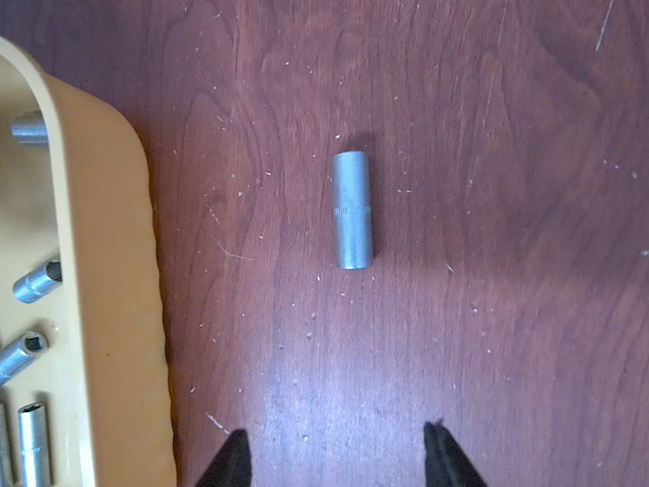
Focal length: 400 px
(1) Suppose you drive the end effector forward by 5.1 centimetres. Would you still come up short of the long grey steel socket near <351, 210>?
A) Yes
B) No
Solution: A) Yes
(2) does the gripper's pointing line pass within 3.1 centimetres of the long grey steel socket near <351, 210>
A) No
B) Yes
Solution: B) Yes
